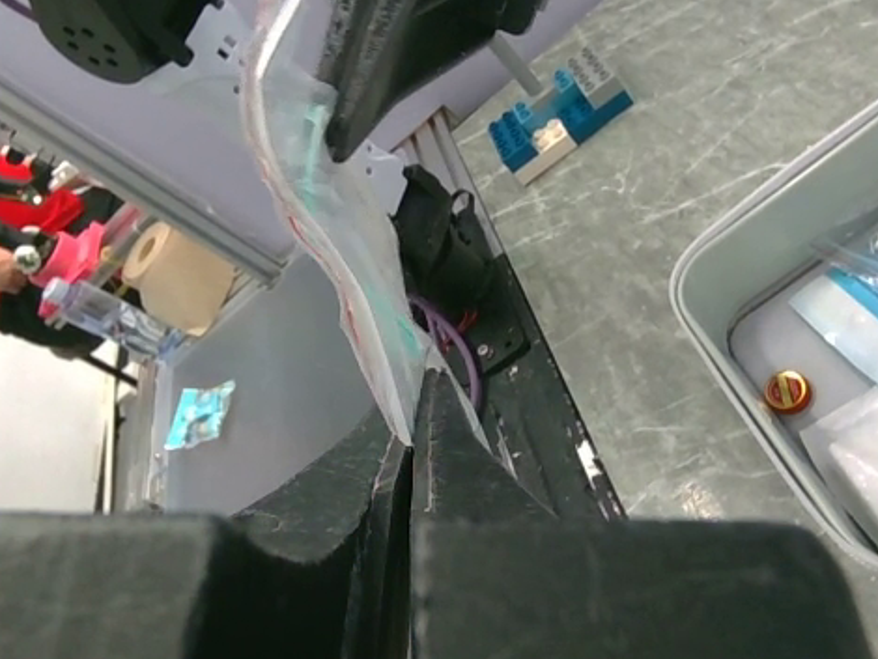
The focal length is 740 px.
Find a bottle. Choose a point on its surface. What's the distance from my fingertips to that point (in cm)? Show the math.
Where the fingertips would meet: pixel (423, 386), depth ≈ 14.9 cm
Bottle: pixel (92, 308), depth ≈ 105.6 cm
Ahead = object depth − fingertip depth = 105.6 − 14.9 = 90.7 cm
Right of the fingertips ≈ -51.1 cm
Down from the fingertips ≈ 0.2 cm
Straight-line distance = √(ahead² + right² + down²) = √(90.7² + (-51.1)² + 0.2²) = 104.1 cm
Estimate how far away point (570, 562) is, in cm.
3.2
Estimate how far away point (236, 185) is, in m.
0.883
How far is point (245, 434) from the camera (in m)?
0.826
